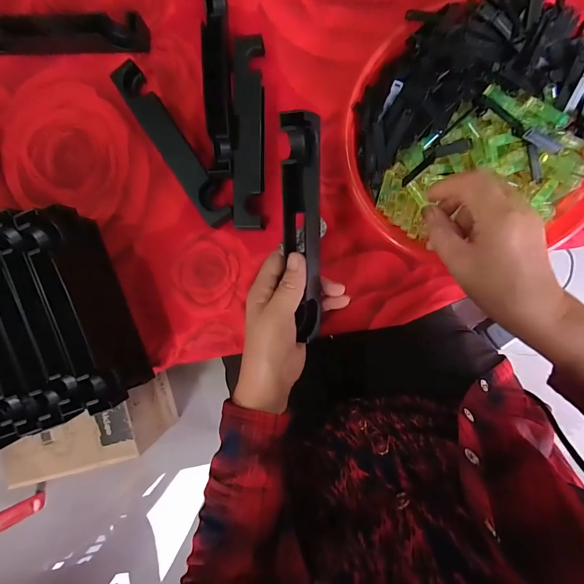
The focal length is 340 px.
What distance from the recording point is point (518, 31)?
0.295 meters

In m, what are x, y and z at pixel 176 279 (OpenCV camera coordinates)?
(-0.129, -0.014, 0.386)

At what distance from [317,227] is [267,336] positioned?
10.7cm

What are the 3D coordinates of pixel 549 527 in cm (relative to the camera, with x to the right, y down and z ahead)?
(13.8, 12.7, 18.5)

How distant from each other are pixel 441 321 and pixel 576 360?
0.170 metres

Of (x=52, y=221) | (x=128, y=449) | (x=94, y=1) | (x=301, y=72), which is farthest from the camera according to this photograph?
(x=128, y=449)

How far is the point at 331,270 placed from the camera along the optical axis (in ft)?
1.219

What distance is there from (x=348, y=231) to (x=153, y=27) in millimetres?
325

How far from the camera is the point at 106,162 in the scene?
0.395 metres

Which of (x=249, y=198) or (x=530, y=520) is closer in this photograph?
(x=530, y=520)

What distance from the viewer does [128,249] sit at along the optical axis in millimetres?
397

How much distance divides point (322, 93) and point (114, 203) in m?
0.261

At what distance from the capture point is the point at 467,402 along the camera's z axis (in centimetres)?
34.7

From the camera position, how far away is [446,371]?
0.404 m

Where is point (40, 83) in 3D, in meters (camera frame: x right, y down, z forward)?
(-0.305, -0.253, 0.416)

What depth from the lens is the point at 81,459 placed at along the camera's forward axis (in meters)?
0.706

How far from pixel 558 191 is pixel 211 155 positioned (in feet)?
1.155

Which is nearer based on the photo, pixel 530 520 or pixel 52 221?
pixel 530 520

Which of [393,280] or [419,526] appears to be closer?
[419,526]

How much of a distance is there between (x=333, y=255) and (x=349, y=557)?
257mm

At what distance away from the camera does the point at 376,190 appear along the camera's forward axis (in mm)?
351

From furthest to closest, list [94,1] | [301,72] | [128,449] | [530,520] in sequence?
[128,449], [94,1], [301,72], [530,520]

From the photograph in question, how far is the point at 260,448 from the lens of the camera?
300 mm
